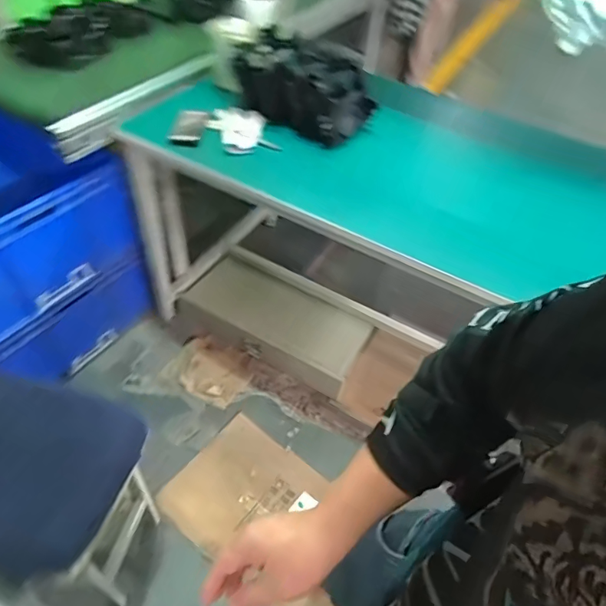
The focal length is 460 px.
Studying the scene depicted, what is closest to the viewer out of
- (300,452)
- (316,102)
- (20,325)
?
(316,102)

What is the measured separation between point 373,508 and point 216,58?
1.353m

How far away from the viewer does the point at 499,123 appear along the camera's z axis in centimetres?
143.1

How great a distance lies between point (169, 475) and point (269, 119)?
1105 millimetres

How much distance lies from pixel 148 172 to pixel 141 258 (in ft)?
1.190

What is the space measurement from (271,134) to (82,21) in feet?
2.181

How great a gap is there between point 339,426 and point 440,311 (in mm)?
655

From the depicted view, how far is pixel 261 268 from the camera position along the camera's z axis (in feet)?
6.342

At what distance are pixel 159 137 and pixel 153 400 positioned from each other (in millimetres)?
879

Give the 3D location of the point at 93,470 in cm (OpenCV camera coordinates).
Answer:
(-38.4, 30.8, 83.7)

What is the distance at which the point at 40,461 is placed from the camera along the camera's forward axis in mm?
811

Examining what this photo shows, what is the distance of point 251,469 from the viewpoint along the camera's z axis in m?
1.476

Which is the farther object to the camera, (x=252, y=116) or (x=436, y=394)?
(x=252, y=116)

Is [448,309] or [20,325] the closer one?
[20,325]

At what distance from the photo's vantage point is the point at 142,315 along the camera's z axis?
1.764 meters

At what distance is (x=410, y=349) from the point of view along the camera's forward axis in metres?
1.833

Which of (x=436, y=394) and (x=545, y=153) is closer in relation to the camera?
(x=436, y=394)

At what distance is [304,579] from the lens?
38.7 centimetres

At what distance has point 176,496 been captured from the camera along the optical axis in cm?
136.8

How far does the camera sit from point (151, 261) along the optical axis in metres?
1.636

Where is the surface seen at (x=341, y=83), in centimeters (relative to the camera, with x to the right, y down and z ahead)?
(11.0, -62.5, 129.4)

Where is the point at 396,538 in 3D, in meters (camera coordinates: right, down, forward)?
(0.117, 0.294, 0.567)

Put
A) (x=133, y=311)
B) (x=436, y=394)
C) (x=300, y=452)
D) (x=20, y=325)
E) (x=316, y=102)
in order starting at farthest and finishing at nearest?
(x=133, y=311), (x=300, y=452), (x=20, y=325), (x=316, y=102), (x=436, y=394)
